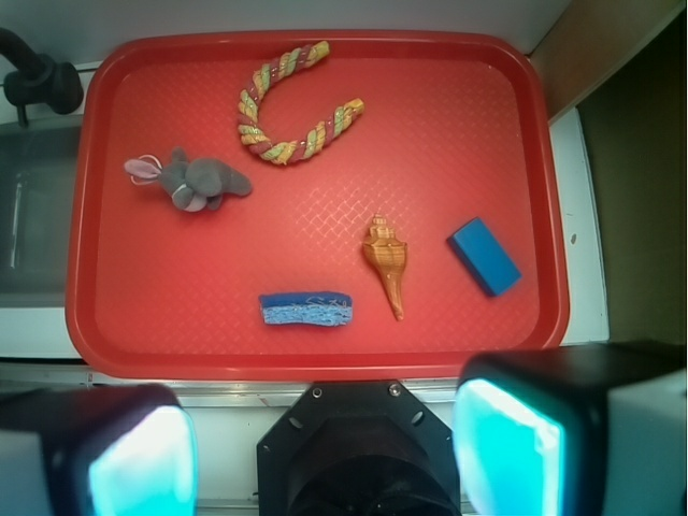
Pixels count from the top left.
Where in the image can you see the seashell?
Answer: x=386, y=263
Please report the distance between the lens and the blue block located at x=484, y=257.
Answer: It's 32.3 cm away.
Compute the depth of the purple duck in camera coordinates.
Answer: I don't see the purple duck anywhere in the frame.
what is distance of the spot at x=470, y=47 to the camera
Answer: Roughly 34.9 cm.
